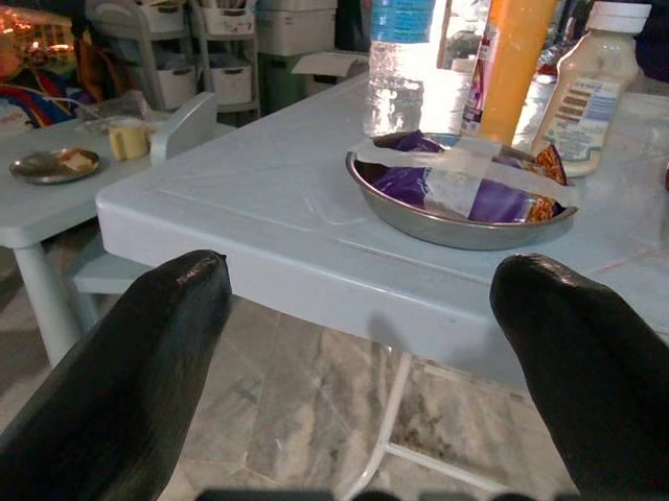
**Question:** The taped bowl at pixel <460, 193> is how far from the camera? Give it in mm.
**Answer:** About 290 millimetres.

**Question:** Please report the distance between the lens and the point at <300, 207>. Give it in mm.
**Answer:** About 317 millimetres.

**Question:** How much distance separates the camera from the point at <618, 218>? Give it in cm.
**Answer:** About 33.7 centimetres.

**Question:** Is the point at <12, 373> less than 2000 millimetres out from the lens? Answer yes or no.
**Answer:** Yes.

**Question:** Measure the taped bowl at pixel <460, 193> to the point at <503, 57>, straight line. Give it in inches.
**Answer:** About 6.5 inches.

